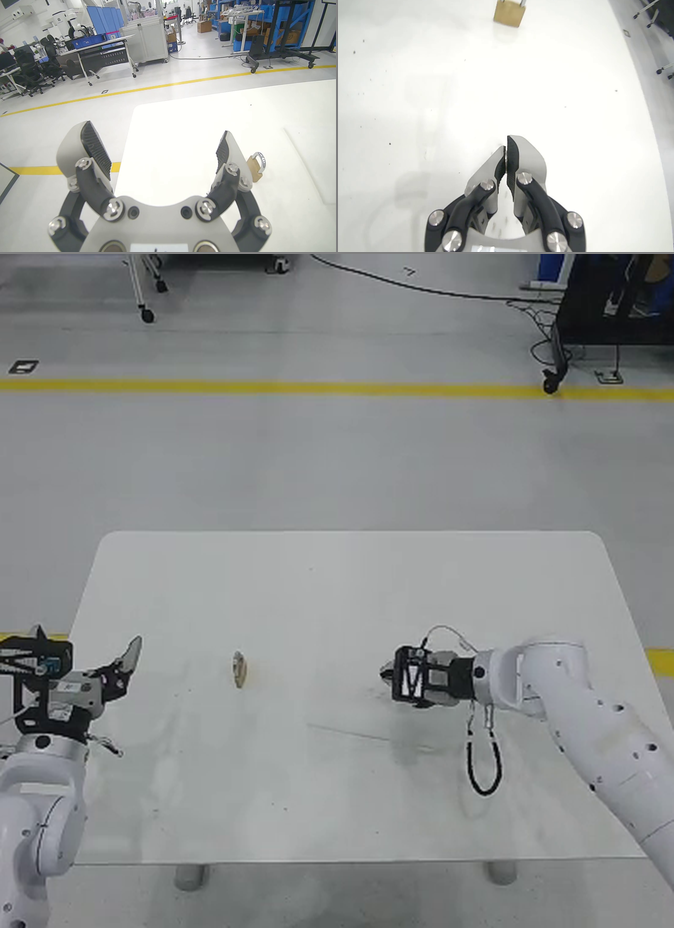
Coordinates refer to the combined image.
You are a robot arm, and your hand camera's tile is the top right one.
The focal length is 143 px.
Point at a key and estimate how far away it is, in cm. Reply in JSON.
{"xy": [505, 157], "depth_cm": 11.4}
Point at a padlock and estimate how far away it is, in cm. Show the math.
Position in the image: (509, 12)
Edge pixels: (496, 6), (524, 12)
Span in the image = √((524 − 496)² + (12 − 6)²) = 29 px
Real span ≈ 4.4 cm
Distance from the camera = focal length × real span ÷ span in the image = 143 × 4.4 ÷ 29 = 21.7 cm
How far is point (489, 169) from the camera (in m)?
0.10
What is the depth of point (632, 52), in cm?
28.7
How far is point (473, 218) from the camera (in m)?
0.07
